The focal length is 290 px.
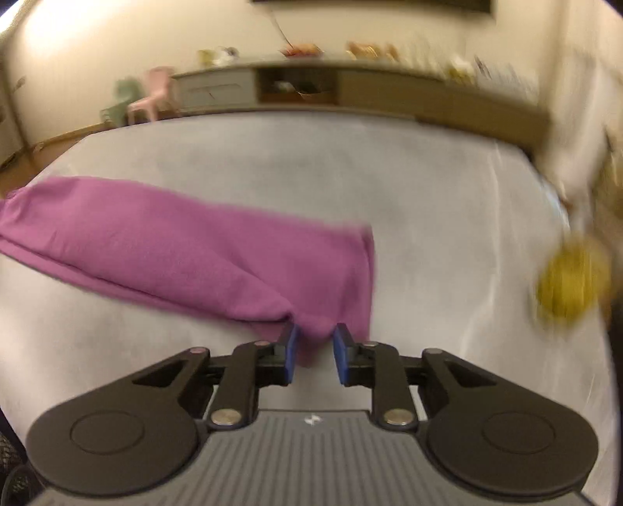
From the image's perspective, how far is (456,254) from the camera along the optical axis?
27.0 cm

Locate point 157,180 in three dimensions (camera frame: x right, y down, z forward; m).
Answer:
(-0.249, -0.138, 0.412)

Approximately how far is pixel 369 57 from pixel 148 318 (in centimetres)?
182.2

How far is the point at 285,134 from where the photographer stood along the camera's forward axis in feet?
1.60

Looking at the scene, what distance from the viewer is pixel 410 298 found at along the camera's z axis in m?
0.24

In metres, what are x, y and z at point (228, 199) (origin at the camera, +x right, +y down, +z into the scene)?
(-0.105, -0.084, 0.354)

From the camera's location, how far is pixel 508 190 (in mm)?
354

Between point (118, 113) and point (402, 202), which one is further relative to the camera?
point (118, 113)

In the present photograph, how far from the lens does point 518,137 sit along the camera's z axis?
3.811ft

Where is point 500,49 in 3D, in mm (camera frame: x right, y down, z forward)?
(1140, -1302, 1097)

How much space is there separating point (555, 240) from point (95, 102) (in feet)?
12.23

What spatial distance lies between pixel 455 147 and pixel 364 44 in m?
1.50

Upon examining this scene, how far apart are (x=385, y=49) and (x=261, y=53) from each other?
84.4cm

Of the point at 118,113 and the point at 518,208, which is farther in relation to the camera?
the point at 118,113

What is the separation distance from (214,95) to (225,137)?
1.44 meters

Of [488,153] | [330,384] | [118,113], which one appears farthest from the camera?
[118,113]

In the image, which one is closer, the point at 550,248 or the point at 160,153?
the point at 550,248

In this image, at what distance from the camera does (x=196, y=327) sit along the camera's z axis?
0.22 meters

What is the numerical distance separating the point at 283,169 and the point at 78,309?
0.32m

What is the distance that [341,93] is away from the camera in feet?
4.46

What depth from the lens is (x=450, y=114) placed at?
1.24 meters

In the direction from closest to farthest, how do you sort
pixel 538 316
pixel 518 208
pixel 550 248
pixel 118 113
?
pixel 538 316, pixel 550 248, pixel 518 208, pixel 118 113

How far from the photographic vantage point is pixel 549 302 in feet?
0.67
